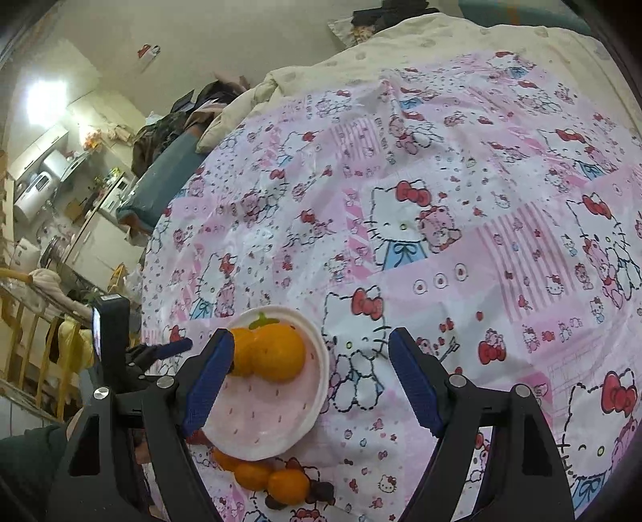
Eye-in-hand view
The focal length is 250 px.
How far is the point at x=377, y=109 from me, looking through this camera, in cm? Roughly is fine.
39 cm
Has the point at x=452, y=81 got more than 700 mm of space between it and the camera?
no
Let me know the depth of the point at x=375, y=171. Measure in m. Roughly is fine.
0.36 m
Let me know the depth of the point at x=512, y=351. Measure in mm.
152 mm
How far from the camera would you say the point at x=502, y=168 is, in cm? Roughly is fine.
21 cm
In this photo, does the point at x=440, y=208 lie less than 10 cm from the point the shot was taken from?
no
